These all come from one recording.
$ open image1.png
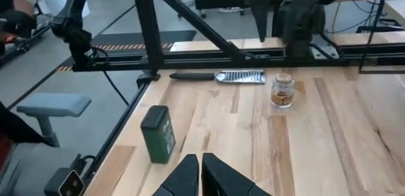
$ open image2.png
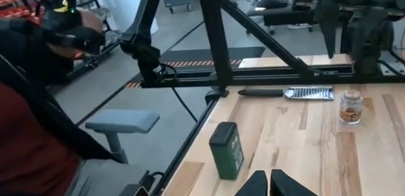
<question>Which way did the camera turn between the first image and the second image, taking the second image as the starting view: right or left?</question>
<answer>right</answer>
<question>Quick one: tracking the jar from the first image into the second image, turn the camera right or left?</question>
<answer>right</answer>
